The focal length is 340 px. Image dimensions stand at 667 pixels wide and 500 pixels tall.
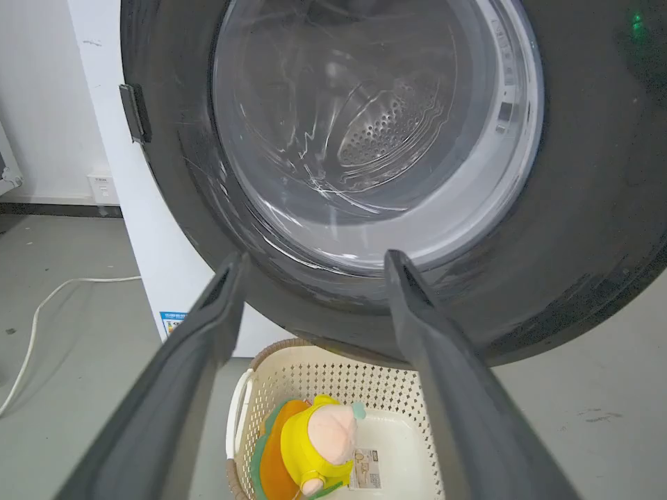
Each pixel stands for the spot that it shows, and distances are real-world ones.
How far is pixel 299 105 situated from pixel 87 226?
96.7cm

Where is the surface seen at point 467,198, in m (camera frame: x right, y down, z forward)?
(0.179, -0.068, 0.458)

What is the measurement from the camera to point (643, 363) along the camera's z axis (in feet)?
2.310

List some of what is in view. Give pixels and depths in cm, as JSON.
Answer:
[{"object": "machine", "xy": [162, 241], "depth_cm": 47.4}, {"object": "door", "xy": [440, 138], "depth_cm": 43.6}]

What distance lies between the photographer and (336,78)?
40.0 cm

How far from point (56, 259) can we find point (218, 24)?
88.7cm

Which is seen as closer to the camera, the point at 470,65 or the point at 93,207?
the point at 470,65

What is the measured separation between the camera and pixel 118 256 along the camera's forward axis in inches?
35.92

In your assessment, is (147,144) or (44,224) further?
(44,224)

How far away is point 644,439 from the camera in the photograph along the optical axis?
0.569 m

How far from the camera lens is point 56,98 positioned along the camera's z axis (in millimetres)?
864

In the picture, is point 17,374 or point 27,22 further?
point 27,22

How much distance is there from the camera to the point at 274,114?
1.369 ft

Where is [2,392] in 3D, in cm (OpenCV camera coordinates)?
(-59.5, 25.8, 56.9)

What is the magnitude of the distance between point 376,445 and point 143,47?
1.999 ft

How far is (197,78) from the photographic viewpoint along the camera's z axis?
356 mm

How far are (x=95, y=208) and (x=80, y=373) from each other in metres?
0.652

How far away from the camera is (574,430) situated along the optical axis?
58.1 centimetres
